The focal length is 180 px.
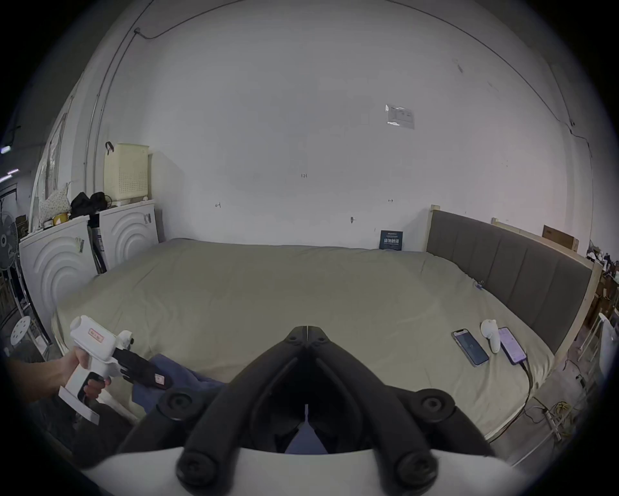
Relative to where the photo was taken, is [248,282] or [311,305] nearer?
[311,305]

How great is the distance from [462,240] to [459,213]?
2.010 feet

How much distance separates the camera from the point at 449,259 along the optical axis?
2.851 feet

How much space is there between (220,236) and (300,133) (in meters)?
0.948

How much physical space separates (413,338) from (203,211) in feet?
4.875

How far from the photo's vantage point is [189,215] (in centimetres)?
126.1

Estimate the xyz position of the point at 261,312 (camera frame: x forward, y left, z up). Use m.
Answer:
(0.529, 0.146, -0.196)

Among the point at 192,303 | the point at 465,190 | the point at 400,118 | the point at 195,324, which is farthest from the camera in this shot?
the point at 465,190

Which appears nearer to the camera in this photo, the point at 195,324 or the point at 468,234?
the point at 195,324

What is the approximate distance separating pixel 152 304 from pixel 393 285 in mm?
926

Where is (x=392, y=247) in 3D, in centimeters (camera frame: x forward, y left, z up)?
(127.5, -61.2, 0.4)

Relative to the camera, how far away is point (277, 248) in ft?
3.739

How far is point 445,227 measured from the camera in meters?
0.943

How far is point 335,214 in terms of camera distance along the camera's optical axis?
4.021ft

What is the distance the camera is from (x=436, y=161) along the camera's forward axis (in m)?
1.063

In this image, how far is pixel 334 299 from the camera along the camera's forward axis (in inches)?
24.13

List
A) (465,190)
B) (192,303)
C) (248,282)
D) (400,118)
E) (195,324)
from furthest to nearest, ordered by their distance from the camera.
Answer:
(465,190) > (400,118) > (248,282) > (192,303) > (195,324)

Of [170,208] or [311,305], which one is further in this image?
[170,208]

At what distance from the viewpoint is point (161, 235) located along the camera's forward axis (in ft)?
4.334

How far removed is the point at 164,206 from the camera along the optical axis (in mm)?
1243

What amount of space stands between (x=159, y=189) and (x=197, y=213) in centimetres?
49.9

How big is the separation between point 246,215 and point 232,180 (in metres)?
0.276

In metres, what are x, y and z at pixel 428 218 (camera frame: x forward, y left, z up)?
(1.164, -0.883, 0.224)
